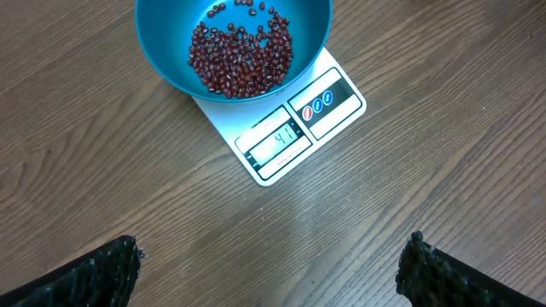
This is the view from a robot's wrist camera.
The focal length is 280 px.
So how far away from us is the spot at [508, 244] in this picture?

Approximately 0.306 m

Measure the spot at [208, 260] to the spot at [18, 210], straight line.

Approximately 0.225 m

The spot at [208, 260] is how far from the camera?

Approximately 0.304 m

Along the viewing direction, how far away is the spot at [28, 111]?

Approximately 0.327 m

